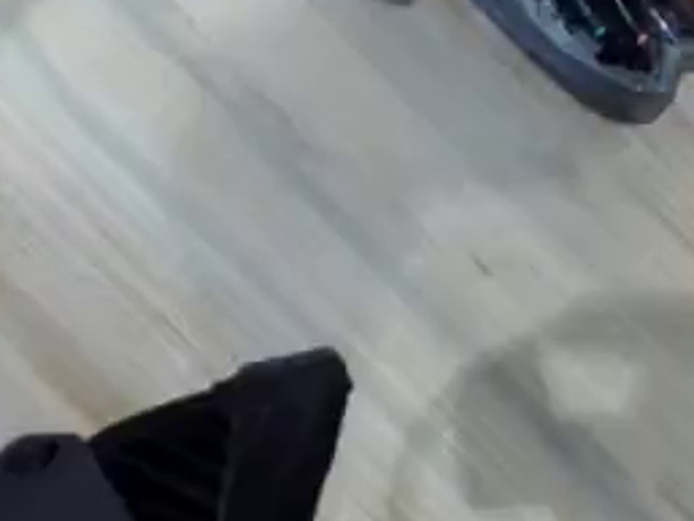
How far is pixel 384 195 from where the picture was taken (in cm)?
48.3

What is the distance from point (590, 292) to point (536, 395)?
5.6 cm

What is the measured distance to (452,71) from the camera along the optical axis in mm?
475

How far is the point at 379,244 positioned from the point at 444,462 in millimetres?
110

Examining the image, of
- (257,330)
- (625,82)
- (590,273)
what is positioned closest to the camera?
(625,82)

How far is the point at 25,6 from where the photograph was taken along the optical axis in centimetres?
52.4

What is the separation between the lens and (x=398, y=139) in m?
0.481

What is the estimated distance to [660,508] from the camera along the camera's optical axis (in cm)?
45.1

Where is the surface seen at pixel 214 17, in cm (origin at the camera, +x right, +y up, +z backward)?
(-6.0, 11.6, -50.2)

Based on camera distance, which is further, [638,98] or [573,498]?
[573,498]

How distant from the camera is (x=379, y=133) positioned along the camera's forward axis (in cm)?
48.3

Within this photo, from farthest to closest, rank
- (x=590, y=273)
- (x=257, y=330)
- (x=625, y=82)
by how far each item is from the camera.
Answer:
(x=257, y=330) > (x=590, y=273) > (x=625, y=82)

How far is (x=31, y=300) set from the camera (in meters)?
0.524

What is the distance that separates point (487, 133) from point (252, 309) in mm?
142

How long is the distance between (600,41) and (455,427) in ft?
0.635

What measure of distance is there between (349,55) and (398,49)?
23 mm

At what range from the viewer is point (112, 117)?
0.514 meters

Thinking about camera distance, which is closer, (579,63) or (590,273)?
(579,63)

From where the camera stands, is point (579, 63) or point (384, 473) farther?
point (384, 473)

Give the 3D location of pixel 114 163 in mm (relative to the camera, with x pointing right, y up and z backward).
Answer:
(-108, 46, -514)

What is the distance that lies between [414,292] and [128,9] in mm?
193

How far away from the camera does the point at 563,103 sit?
0.462m

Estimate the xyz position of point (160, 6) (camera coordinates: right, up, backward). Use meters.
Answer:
(-0.085, 0.121, -0.508)
